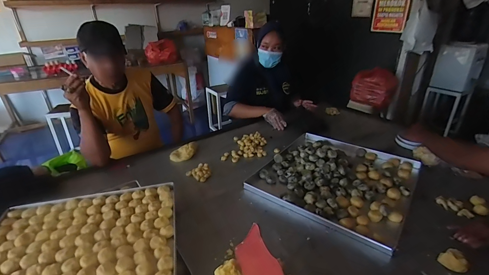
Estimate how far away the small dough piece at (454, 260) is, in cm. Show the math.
Edges: (440, 253), (468, 269)
Real span: about 8.2 cm
Span in pixels = sqrt((468 - 440)^2 + (269 - 253)^2) = 32 px
Focal length: about 260 px
Distance = focal length * real span / span in pixels = 260 * 8.2 / 32 = 66.6 cm
